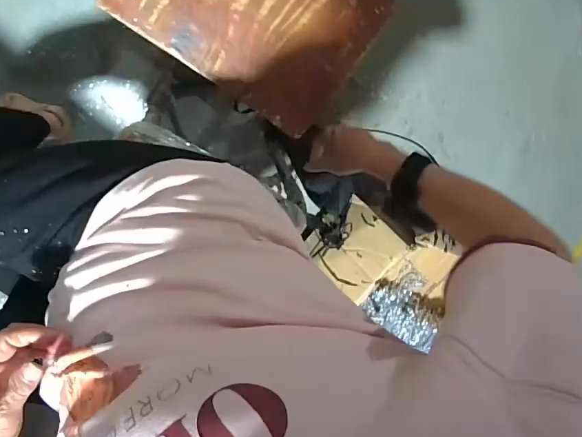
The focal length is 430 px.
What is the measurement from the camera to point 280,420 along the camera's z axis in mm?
175

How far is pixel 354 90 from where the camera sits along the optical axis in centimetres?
95.2

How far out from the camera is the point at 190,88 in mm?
860

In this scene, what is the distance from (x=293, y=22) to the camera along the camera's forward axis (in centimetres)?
45.8

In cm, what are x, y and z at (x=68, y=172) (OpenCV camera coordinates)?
(-20.3, -4.0, 35.0)

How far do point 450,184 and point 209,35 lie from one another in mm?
311

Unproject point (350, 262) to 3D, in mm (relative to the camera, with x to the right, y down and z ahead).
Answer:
(127, 94, 897)

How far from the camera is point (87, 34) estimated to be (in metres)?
0.760

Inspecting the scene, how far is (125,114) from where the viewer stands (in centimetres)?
86.6

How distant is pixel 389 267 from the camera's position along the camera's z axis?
0.845 metres

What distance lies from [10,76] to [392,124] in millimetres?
900

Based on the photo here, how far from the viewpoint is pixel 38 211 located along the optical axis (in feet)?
1.102

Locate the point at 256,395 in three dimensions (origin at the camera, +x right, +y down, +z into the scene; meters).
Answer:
(-0.013, 0.082, 0.185)

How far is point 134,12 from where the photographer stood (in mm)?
417

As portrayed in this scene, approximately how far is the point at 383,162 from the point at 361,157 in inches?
1.14

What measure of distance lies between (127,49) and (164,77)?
0.344 ft

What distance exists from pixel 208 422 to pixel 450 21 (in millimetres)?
1009
